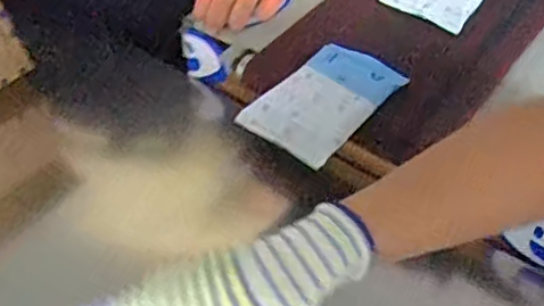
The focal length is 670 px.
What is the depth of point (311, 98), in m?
0.570
